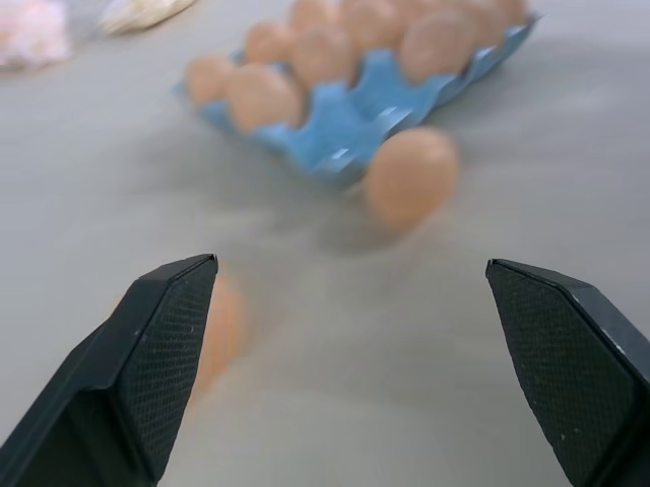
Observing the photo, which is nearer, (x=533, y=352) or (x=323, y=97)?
(x=533, y=352)

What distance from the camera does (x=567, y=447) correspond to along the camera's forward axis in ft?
0.231

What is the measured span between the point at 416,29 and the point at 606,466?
236mm

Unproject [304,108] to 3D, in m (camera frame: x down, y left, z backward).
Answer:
(-0.077, 0.012, -0.224)

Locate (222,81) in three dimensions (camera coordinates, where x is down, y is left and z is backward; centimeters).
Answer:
(-9.5, 5.9, -23.0)

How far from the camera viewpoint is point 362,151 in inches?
8.64

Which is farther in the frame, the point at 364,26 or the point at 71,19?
the point at 71,19

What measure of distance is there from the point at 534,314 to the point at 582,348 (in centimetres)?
1.5

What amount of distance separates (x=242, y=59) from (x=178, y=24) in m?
0.277

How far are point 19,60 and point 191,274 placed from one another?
0.487 meters

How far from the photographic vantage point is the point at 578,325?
68 mm

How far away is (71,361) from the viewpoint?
6.0 cm

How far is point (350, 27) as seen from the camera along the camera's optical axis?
255 millimetres

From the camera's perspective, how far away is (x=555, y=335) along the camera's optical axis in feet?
0.243

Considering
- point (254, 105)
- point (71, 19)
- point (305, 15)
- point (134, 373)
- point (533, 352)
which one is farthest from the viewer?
point (71, 19)

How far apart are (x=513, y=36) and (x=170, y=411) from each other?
1.009 ft

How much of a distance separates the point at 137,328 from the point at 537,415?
0.078 metres

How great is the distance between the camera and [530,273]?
3.32 inches

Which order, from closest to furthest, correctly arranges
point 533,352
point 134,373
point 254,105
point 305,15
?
1. point 134,373
2. point 533,352
3. point 254,105
4. point 305,15

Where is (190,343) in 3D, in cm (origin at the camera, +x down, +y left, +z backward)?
(2.1, 2.8, -8.3)

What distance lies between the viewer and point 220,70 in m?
0.232

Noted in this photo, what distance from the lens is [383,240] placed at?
192mm

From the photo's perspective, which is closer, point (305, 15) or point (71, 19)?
point (305, 15)
